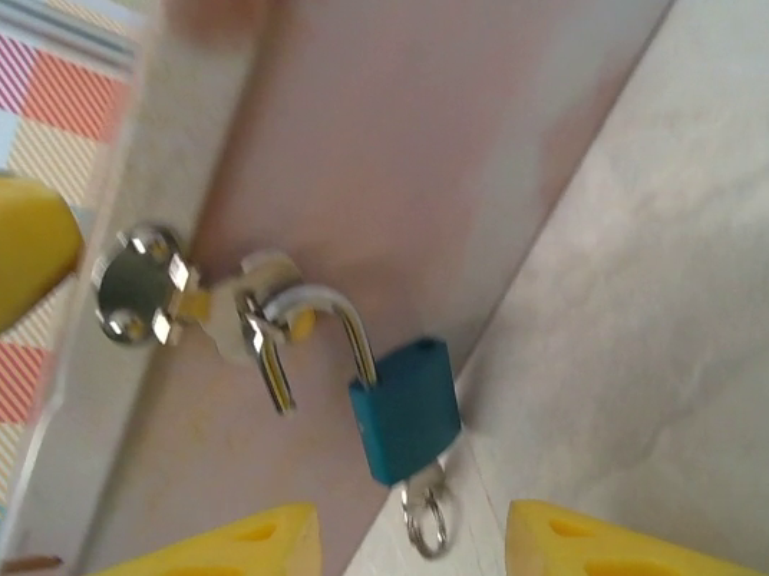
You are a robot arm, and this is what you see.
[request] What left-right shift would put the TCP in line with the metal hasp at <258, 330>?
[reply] left 0.027 meters
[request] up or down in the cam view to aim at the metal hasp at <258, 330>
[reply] up
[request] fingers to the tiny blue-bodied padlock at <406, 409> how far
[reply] 0.031 meters
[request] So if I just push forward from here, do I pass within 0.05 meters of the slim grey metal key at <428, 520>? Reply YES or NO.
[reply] YES
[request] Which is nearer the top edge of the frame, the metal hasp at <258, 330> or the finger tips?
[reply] the metal hasp at <258, 330>
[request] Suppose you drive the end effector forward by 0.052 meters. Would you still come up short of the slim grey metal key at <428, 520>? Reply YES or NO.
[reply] NO
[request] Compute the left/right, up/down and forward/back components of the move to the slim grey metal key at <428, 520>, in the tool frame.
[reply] right 0.005 meters, down 0.035 meters, forward 0.036 meters
